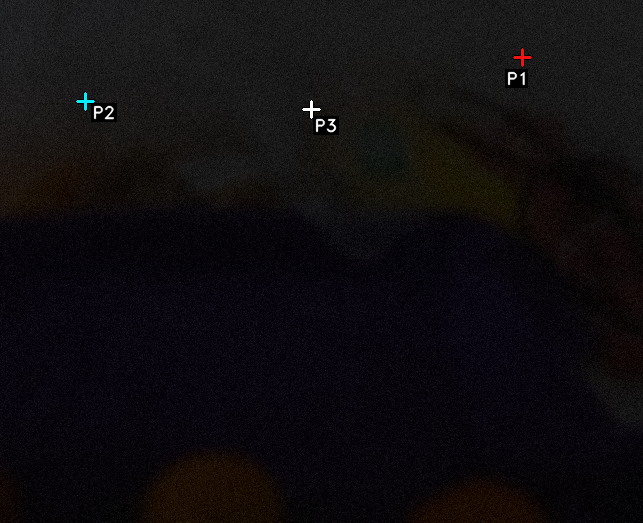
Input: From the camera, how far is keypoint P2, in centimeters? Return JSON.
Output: {"answer_cm": 24.3}
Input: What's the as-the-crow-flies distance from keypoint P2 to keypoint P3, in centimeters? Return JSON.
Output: {"answer_cm": 13.5}
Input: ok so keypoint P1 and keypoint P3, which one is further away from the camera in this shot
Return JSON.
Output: {"answer": "keypoint P1"}
